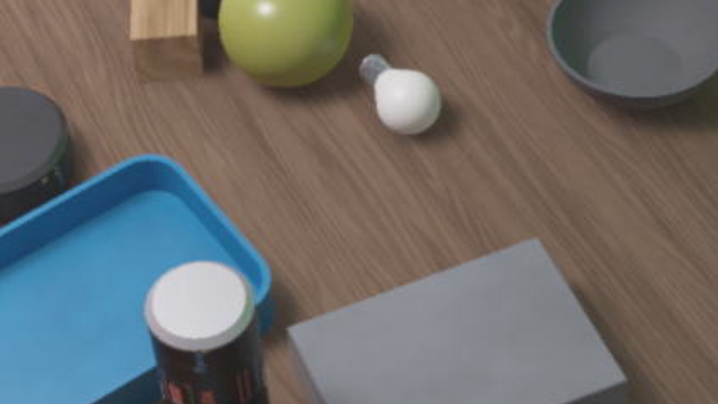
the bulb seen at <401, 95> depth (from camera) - 115.4 centimeters
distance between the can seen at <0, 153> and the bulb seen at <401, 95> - 23.6 centimeters
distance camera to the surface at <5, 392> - 107.2 centimeters
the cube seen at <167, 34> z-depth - 118.8 centimeters
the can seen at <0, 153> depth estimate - 114.1 centimeters
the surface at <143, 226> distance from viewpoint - 114.2 centimeters
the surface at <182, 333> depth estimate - 93.0 centimeters
